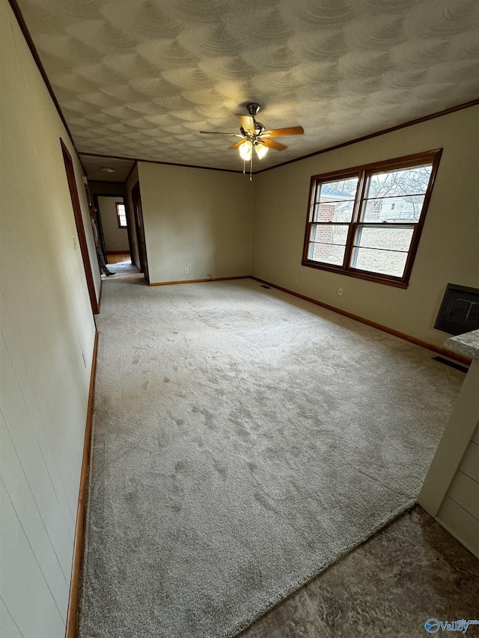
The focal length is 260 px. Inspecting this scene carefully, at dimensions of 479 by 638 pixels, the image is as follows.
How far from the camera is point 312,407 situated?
199 centimetres

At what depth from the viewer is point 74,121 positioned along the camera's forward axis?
2982 millimetres

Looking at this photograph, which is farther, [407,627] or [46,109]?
[46,109]

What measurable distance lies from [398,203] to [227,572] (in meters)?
3.81

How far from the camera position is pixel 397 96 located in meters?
2.32

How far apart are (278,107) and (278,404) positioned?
284 cm

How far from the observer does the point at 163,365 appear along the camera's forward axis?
8.25 feet

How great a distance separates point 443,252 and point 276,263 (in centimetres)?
307

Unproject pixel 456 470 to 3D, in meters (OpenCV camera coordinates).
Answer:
(0.96, 0.67, 1.14)

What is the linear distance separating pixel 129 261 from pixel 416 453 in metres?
9.21

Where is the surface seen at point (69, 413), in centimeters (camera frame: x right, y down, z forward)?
(-87, 49, 131)

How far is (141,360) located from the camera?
8.51 feet

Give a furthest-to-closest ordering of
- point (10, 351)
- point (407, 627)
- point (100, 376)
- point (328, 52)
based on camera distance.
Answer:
point (100, 376), point (328, 52), point (407, 627), point (10, 351)

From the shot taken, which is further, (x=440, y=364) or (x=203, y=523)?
(x=440, y=364)

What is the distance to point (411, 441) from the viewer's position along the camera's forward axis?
1690 millimetres

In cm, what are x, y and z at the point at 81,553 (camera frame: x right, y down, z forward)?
(-67, 100, 109)

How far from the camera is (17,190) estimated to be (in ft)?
3.51

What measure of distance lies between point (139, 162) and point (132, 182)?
4.70 feet

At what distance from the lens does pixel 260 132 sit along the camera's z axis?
2670 mm

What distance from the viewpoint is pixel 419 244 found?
295cm

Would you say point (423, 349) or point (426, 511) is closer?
point (426, 511)

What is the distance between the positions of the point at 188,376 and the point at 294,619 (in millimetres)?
1669

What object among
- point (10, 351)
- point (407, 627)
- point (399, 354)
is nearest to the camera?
point (10, 351)
